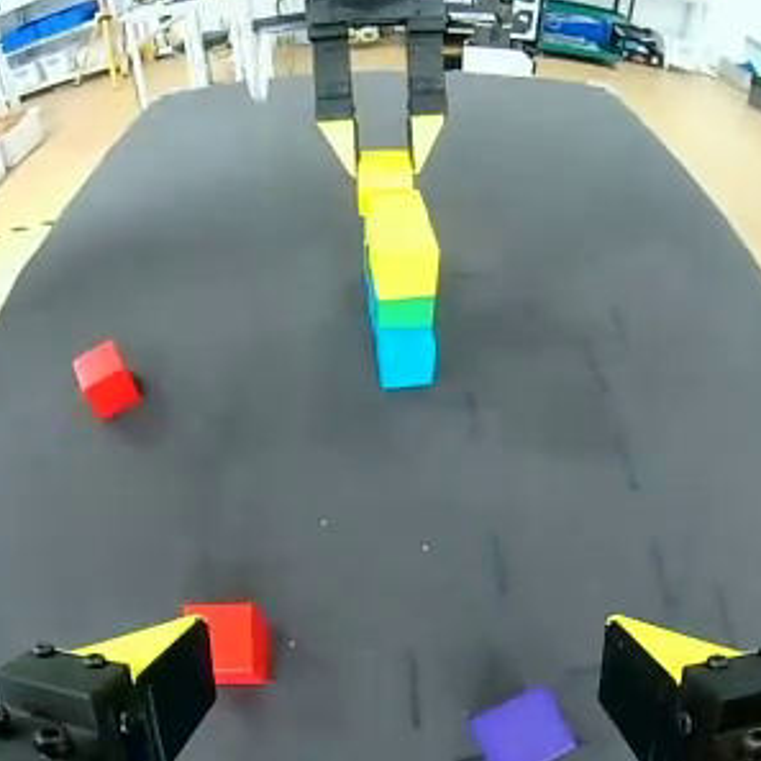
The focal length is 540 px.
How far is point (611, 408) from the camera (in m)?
0.311
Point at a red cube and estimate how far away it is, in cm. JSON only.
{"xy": [106, 377], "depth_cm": 27.2}
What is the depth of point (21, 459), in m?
0.271
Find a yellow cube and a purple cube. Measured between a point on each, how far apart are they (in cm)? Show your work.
Yellow cube: pixel (400, 247), depth ≈ 24.7 cm
Purple cube: pixel (526, 734), depth ≈ 18.0 cm
Gap across the image ≈ 20.8 cm
Depth gap = 24.7 - 18.0 = 6.7 cm
Distance = √(gap across the image² + depth gap²) = √(20.8² + 6.7²) = 21.9 cm
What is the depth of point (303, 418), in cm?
29.7
